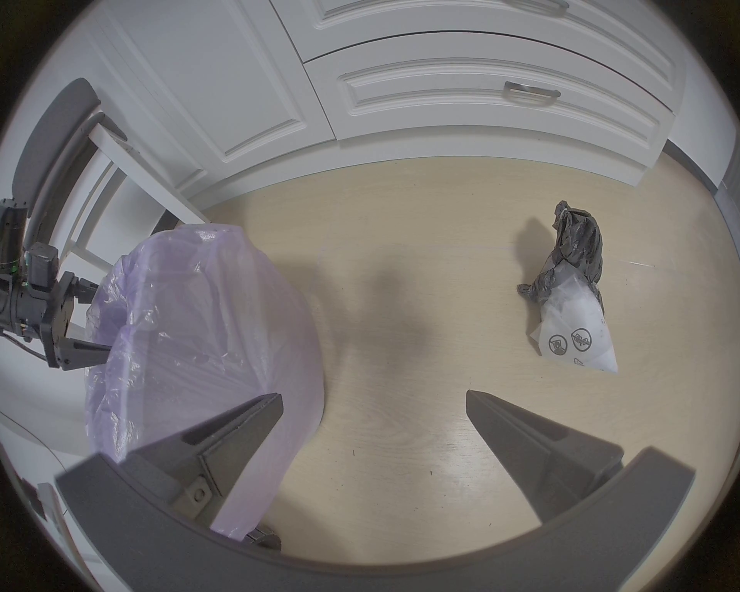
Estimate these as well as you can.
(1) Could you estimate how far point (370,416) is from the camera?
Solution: Depth: 0.236 m.
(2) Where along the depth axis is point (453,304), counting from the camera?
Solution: About 0.264 m.
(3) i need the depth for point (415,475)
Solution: Depth: 0.191 m.
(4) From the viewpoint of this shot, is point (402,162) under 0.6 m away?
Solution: yes
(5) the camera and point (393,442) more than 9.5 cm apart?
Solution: yes
